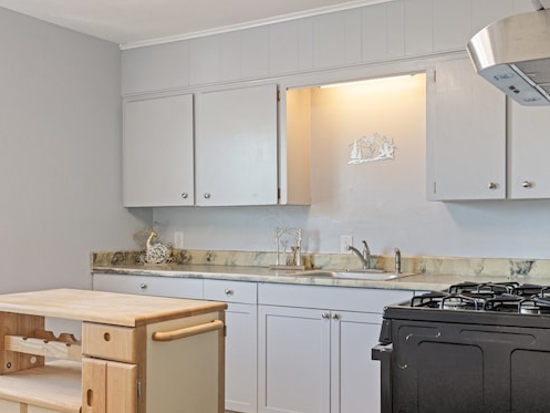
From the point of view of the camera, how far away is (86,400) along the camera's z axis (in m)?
2.36

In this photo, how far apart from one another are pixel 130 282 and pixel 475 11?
2.63 metres

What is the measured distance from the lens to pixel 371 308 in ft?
11.1

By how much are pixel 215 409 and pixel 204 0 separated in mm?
2298

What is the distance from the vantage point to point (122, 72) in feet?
15.4

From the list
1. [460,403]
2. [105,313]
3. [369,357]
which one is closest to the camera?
[460,403]

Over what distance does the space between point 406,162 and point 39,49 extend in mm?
2395

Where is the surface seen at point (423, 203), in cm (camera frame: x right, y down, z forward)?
(87, -2, 391)

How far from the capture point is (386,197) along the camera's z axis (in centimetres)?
404

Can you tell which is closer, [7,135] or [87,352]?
[87,352]

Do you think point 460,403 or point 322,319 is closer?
point 460,403

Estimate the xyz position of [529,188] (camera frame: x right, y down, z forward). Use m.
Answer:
(1.27, -0.09, 3.33)

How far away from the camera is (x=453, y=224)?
3804mm

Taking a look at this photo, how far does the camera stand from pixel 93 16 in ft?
13.2

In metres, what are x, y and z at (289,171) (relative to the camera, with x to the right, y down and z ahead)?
(0.09, -0.22, 4.08)

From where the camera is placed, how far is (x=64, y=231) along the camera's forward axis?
4281mm

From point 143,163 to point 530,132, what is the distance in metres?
2.55

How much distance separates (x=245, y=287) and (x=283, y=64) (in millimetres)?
1372

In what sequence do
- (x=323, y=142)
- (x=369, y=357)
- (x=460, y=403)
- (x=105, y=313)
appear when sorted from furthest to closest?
1. (x=323, y=142)
2. (x=369, y=357)
3. (x=105, y=313)
4. (x=460, y=403)

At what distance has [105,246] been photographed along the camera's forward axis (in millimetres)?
4579

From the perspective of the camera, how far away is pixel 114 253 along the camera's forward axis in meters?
4.64

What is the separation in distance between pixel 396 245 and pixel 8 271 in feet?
7.69

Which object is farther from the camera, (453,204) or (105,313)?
(453,204)
